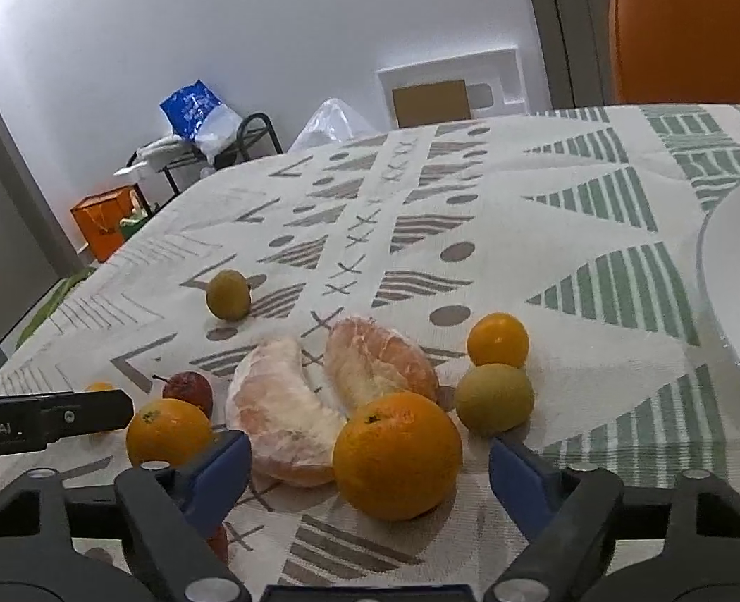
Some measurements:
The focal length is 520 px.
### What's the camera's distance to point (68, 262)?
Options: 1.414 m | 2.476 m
2.476 m

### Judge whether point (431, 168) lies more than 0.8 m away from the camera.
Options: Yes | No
No

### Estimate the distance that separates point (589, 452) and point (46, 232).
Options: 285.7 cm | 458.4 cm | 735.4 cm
285.7 cm

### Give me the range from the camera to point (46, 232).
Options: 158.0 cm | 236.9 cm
236.9 cm

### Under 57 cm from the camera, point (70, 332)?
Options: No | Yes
Yes

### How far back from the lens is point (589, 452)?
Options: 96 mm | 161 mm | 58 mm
161 mm

